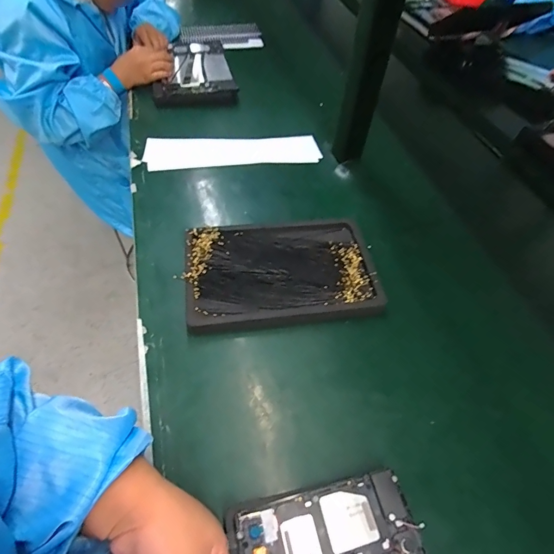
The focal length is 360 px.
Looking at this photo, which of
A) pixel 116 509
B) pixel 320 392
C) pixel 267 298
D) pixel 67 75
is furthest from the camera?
pixel 67 75

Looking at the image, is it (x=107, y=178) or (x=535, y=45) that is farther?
(x=535, y=45)

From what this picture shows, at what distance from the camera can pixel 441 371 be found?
414 millimetres

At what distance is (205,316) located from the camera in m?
0.433

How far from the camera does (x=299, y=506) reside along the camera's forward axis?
31.2cm

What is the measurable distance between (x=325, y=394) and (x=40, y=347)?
1178mm

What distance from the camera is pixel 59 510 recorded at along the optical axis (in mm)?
241

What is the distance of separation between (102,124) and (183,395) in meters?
0.611

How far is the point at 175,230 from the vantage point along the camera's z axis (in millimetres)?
519

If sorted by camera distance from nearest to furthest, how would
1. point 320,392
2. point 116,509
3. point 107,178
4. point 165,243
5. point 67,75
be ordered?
point 116,509 → point 320,392 → point 165,243 → point 67,75 → point 107,178

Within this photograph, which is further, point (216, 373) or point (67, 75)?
point (67, 75)

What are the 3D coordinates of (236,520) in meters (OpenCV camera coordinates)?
(-0.035, 0.206, 0.304)

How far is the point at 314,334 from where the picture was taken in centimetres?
43.3

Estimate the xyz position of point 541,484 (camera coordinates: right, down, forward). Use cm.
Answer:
(27.2, 21.3, 36.8)

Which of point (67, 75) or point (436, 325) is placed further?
point (67, 75)

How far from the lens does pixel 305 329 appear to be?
1.423ft

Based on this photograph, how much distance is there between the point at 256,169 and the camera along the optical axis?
612 mm

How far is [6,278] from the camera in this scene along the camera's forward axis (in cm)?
133.9

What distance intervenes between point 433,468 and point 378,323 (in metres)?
0.164

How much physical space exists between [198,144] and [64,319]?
97.2 cm

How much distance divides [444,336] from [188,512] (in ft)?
1.103

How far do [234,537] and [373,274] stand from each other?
32.3cm

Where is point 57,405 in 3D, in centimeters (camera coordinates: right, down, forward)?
(-17.2, 10.1, 28.1)
